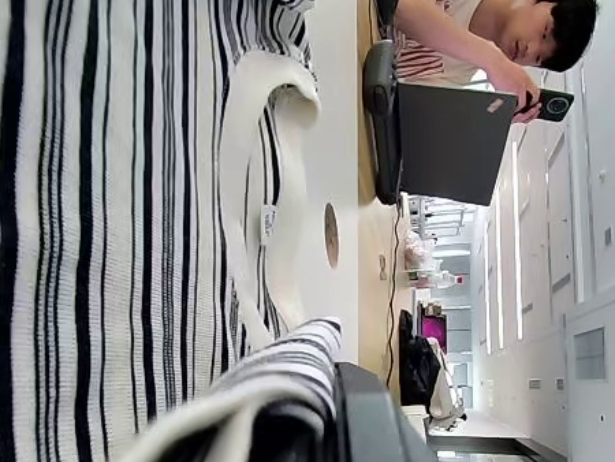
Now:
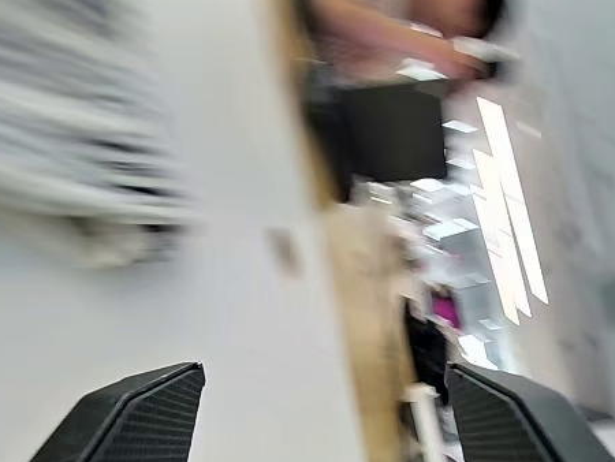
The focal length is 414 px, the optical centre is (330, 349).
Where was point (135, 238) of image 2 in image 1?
moved
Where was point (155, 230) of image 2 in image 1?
moved
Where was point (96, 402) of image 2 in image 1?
on the gripper
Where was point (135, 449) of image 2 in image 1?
on the gripper
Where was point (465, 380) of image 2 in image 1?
on the gripper
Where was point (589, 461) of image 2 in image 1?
on the gripper
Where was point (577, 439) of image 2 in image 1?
on the gripper
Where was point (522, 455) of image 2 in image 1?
on the gripper
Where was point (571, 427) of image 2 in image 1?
on the gripper
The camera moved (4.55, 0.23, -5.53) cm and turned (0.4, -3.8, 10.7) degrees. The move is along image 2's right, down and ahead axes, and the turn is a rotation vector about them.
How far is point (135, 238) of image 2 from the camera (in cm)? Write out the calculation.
Same point in image 1: it moved, so can't triangulate
Depth ≈ 18.6 cm
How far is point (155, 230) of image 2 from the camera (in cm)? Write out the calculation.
Same point in image 1: it moved, so can't triangulate
Depth ≈ 19.8 cm
